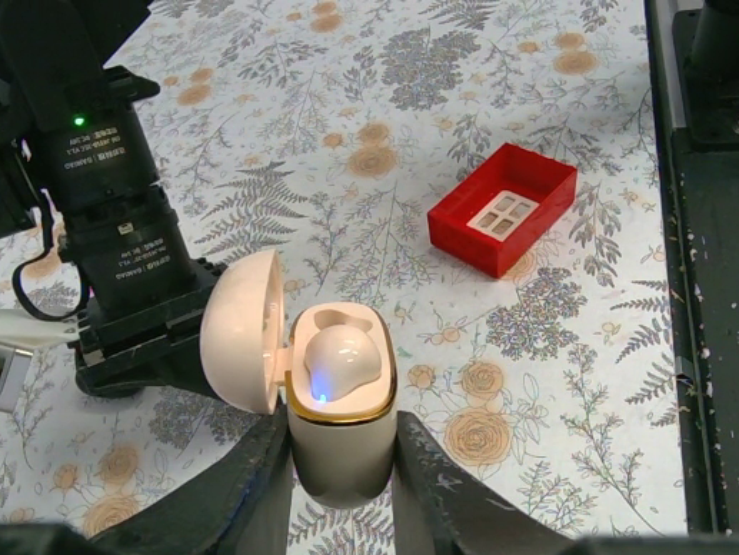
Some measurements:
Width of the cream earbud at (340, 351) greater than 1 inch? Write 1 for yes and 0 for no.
0
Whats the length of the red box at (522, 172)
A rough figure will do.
4 inches
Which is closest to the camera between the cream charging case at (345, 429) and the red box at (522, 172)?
The cream charging case
